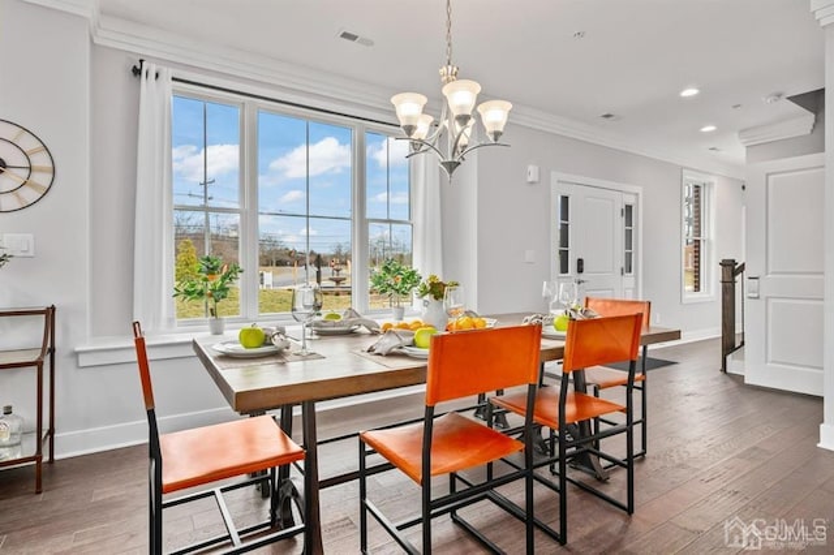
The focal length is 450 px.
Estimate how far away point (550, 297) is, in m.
2.408
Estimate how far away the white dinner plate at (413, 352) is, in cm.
170.3
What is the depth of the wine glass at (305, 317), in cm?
197.5
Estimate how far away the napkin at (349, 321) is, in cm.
231.6
